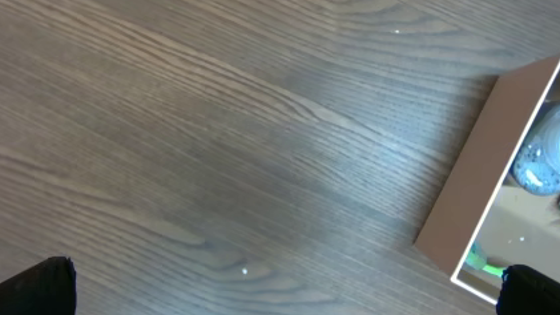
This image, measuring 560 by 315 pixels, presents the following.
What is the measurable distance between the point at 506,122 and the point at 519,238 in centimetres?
13.2

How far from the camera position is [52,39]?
423 millimetres

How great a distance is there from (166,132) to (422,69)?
0.253 metres

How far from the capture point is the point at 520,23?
1.316 ft

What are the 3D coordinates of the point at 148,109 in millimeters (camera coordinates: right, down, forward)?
(-127, -47, 419)

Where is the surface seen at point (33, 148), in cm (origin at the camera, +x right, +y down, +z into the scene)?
(-23.9, -0.9, 42.5)

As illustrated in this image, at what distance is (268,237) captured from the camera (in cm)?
41.6

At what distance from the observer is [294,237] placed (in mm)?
415

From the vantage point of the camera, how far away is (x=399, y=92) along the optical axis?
408 mm

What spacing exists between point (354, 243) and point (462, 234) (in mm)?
115

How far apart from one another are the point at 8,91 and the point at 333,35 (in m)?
0.323

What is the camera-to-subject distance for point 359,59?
409 mm

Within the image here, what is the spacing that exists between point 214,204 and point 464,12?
30.3 centimetres

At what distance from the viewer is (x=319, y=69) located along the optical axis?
41.1 cm

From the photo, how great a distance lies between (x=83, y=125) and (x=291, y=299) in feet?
0.857

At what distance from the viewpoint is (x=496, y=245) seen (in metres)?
0.405

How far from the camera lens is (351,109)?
410mm

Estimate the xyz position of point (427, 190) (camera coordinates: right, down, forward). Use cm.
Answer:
(14.0, 3.1, 40.8)
